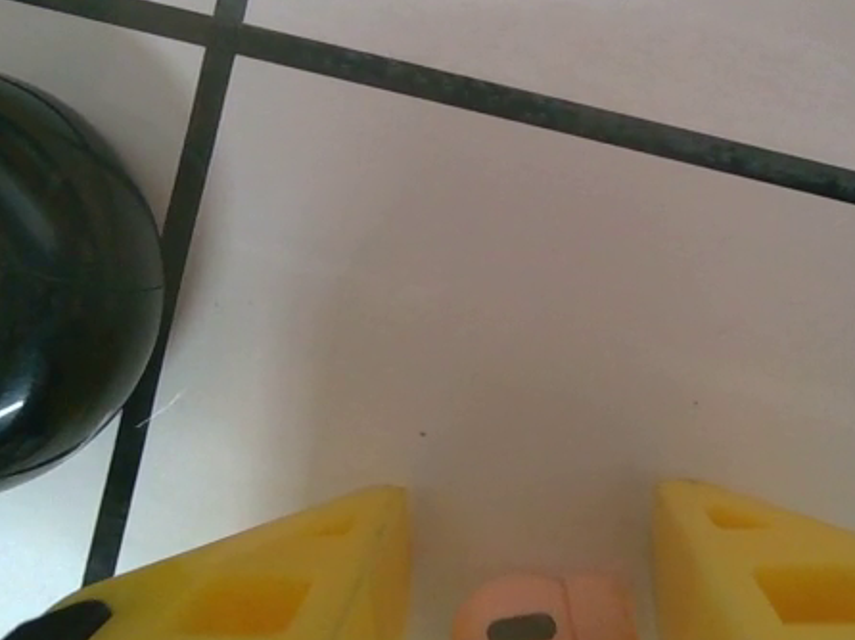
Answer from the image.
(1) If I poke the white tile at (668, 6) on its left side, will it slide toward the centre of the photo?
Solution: No
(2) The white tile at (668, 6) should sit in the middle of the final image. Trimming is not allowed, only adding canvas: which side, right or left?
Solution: Right
